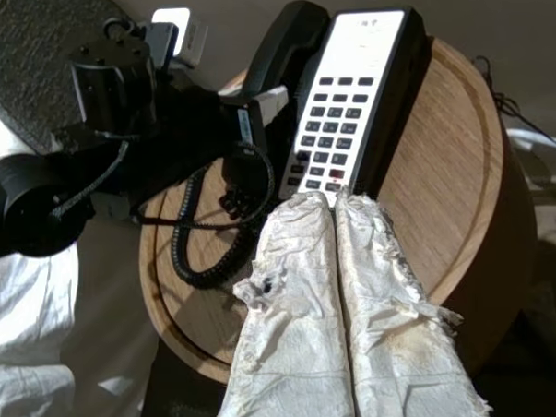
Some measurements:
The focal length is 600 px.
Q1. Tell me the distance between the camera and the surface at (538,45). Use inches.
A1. about 29.1 in

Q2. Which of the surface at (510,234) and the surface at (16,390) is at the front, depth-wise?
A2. the surface at (510,234)

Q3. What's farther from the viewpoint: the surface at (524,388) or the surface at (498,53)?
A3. the surface at (524,388)

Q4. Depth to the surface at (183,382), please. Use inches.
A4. about 40.0 in

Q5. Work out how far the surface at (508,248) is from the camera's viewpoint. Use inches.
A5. about 20.1 in

